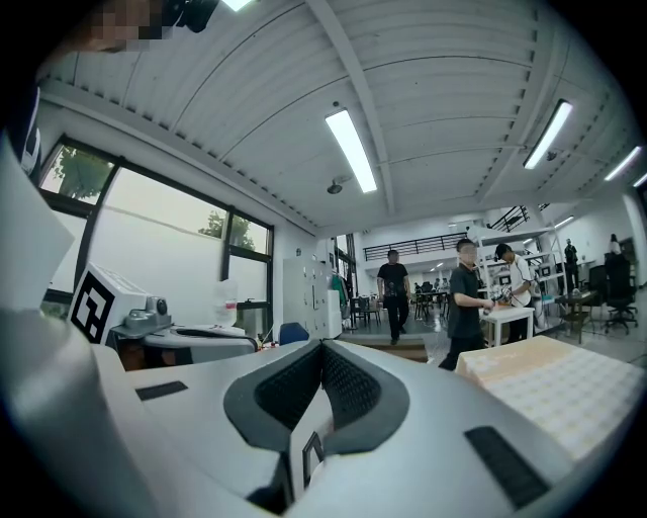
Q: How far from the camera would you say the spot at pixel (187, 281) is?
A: 146.9 cm
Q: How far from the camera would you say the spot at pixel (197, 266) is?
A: 160.6 cm
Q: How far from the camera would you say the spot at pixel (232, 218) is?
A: 206.3 cm
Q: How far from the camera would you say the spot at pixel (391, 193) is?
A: 219.7 cm
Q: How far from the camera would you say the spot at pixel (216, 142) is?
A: 123.6 cm
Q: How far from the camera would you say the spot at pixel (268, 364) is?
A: 6.8 cm
